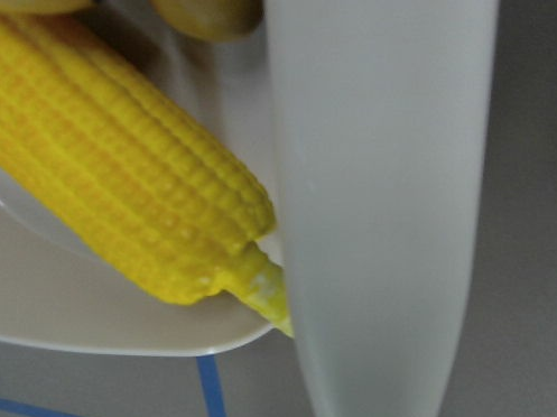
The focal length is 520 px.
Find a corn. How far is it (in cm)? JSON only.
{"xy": [66, 117], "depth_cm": 14.0}
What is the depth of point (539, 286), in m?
0.172
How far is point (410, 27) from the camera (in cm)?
9.0
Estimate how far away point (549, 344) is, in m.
0.182
